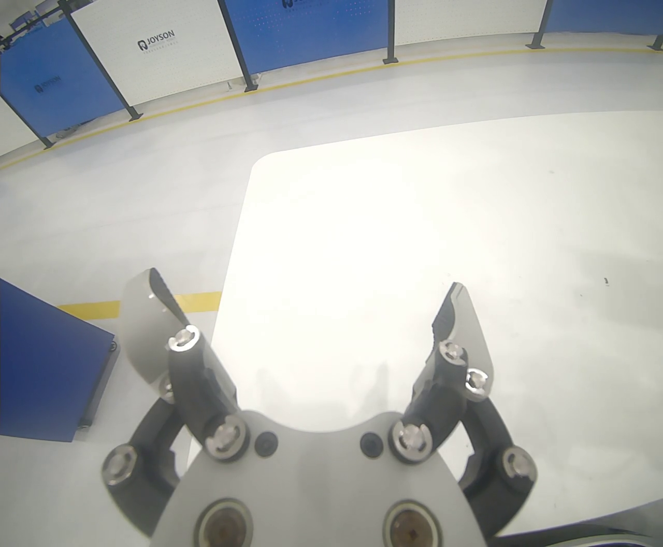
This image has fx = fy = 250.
The distance from the camera to the surface at 198,106 is 2.84 meters.
The distance from the camera to the surface at 178,251 is 1.50 meters.
The distance from the camera to the surface at 575,306 is 0.26 meters.
The distance from the camera to the surface at 246,298 is 0.34 meters.
The distance from the camera to the surface at 256,4 is 2.15 meters.
The distance from the camera to the surface at 462,181 is 0.40 meters.
Relative to the camera, the surface at 481,99 sits at a depth of 1.83 meters.
